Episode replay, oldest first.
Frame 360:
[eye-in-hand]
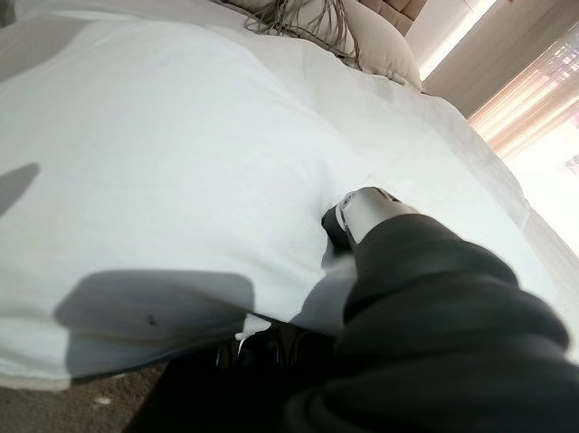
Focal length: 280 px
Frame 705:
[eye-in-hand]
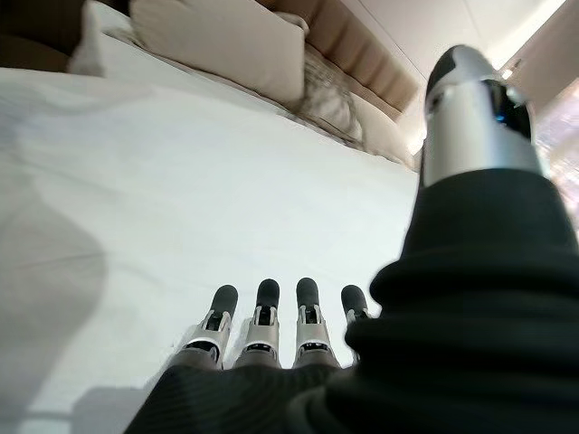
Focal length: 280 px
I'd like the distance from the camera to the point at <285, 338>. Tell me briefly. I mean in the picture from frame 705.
Around 22.5 centimetres.
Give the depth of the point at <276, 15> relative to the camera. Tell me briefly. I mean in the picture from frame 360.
86.4 centimetres, roughly.
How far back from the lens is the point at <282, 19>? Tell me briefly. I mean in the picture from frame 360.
Close to 87.0 centimetres.
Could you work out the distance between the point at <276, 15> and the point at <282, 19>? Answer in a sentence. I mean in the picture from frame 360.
It comes to 2.2 centimetres.
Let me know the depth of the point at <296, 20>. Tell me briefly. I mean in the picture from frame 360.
Around 89.3 centimetres.
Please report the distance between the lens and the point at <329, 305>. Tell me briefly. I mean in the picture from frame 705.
Roughly 26.9 centimetres from the viewpoint.
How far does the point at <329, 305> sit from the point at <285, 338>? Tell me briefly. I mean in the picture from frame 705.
roughly 6.2 centimetres
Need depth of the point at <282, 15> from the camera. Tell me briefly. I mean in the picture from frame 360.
86.5 centimetres or so.
